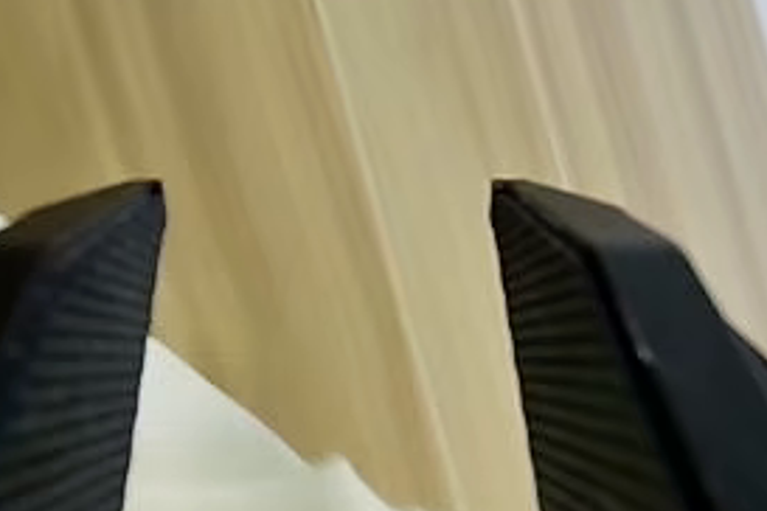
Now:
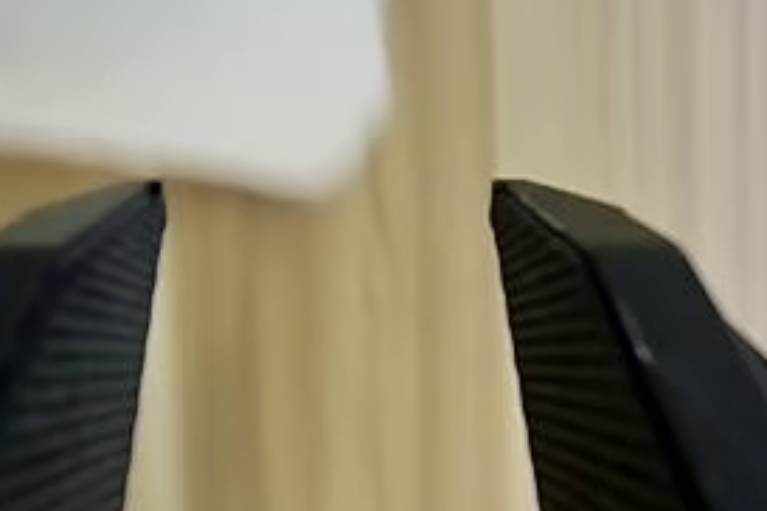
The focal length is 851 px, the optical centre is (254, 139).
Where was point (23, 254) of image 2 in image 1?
on the gripper
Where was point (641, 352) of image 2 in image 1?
on the gripper
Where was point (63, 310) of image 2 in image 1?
on the gripper
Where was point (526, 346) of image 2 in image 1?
on the gripper
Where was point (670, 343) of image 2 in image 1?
on the gripper
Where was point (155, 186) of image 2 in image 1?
on the gripper
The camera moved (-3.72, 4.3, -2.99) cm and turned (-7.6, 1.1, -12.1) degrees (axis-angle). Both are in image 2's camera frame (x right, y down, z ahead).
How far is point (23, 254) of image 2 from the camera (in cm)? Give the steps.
Match in image 1: it moves with the camera, so can't triangulate
Depth: about 7.3 cm
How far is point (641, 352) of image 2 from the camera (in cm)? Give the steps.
Match in image 1: it moves with the camera, so can't triangulate
Depth: about 6.3 cm
